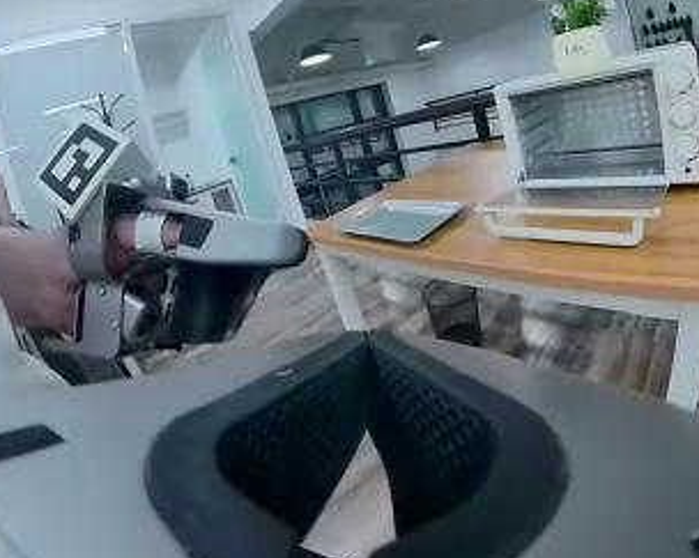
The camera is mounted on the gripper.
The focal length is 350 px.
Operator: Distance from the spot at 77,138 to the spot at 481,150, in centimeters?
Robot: 141.7 centimeters
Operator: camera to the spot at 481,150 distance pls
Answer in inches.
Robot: 52.0 inches
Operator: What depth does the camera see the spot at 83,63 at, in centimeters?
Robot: 200.9 centimeters
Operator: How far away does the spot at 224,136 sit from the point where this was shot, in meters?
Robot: 3.607 meters
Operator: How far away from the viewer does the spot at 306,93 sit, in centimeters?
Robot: 494.3 centimeters
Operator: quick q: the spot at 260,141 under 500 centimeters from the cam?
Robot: Yep
